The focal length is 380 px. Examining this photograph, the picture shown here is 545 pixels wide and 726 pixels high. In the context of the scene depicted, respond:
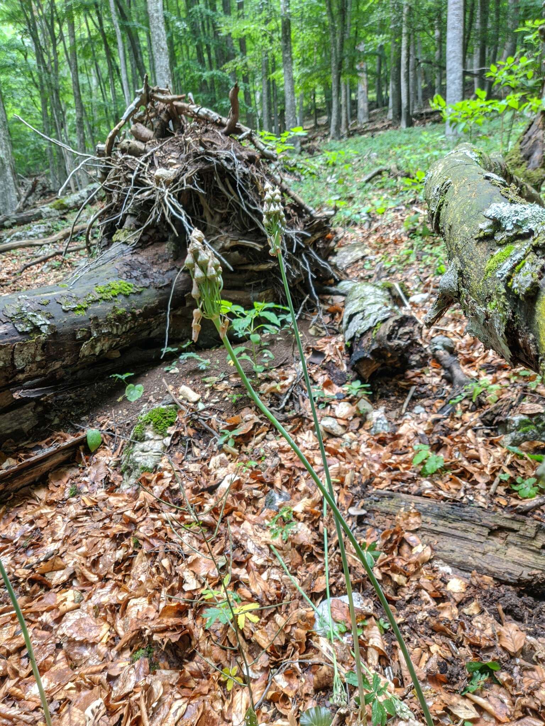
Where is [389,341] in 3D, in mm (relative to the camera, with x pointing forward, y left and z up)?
(3307, -1016, 183)

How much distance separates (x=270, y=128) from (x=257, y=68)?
2535 mm

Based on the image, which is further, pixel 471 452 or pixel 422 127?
pixel 422 127

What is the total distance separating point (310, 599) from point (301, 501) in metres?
0.63

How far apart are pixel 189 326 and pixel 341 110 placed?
691 inches

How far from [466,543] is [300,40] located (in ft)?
66.7

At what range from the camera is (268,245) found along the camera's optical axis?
442cm

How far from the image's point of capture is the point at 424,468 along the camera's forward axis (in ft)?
8.43

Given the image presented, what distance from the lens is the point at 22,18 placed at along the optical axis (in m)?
18.0

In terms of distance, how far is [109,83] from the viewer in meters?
22.5

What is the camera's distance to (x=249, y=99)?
23.2 m

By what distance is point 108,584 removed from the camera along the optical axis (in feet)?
7.49

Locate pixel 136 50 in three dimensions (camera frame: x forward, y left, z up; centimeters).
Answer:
(1731, 615, 1420)

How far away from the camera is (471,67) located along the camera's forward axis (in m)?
17.7

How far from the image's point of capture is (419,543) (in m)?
2.19

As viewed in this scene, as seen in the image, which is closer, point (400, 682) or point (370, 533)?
point (400, 682)

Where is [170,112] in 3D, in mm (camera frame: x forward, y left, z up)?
(4891, 1311, 3215)

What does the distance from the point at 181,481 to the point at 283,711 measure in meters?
1.52

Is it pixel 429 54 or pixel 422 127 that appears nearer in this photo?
pixel 422 127

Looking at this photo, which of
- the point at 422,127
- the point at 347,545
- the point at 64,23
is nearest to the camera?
the point at 347,545

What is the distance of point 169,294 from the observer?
4.09 meters

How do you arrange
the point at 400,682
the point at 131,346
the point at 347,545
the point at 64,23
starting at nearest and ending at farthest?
the point at 400,682 → the point at 347,545 → the point at 131,346 → the point at 64,23

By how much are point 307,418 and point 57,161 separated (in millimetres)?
27821
